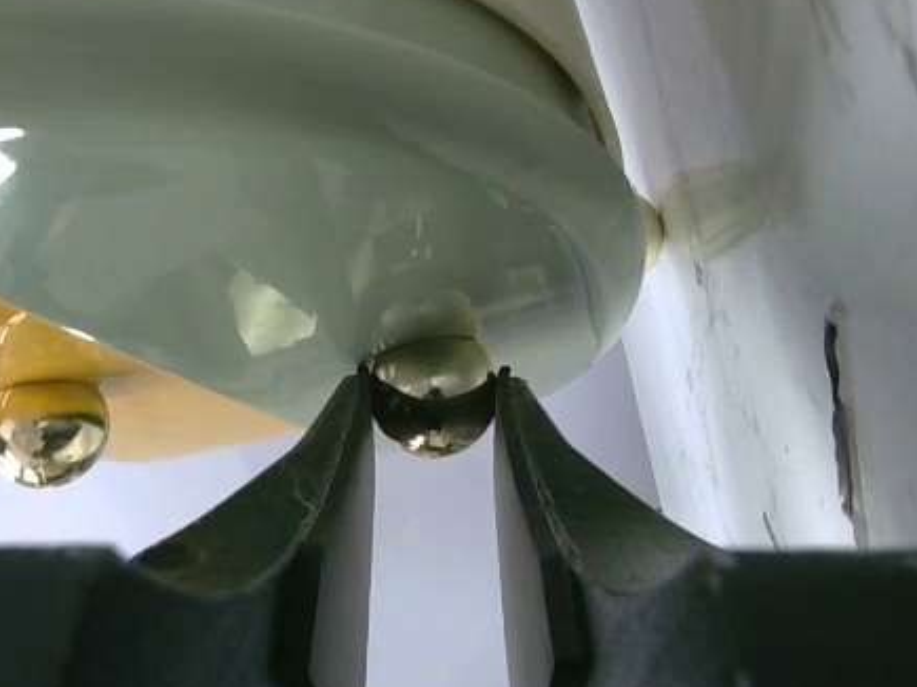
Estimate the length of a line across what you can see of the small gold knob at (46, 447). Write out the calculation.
True size ≈ 2.0 cm
Edge pixels: (46, 382), (46, 485)
Size in the image = 485 − 382 = 103 px
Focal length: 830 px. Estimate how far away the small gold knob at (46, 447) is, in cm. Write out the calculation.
Distance = focal length × true size ÷ size in the image = 830 × 2.0 ÷ 103 = 16.1 cm
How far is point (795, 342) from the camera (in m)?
0.13
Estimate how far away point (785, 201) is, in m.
0.11
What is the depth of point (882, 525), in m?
0.11
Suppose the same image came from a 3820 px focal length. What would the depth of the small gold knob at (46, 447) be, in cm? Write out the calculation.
Distance = focal length × true size ÷ size in the image = 3820 × 2.0 ÷ 103 = 74.2 cm
